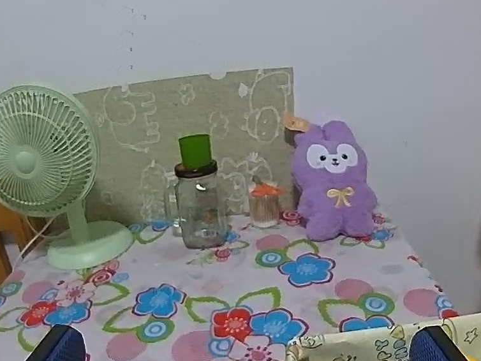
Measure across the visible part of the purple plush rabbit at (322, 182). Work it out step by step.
True size ≈ 12.2 cm
Edge pixels: (299, 187), (366, 175)
Size in pixels = √((366 − 299)² + (187 − 175)²) = 68 px
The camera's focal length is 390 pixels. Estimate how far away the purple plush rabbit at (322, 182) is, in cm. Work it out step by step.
Depth = focal length × true size / size in pixels = 390 × 12.2 / 68 = 70.0 cm
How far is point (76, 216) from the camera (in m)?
0.672
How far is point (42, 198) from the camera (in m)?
0.556
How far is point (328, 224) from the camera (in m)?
0.646
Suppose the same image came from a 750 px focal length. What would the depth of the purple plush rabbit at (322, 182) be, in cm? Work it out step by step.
Depth = focal length × true size / size in pixels = 750 × 12.2 / 68 = 134.6 cm
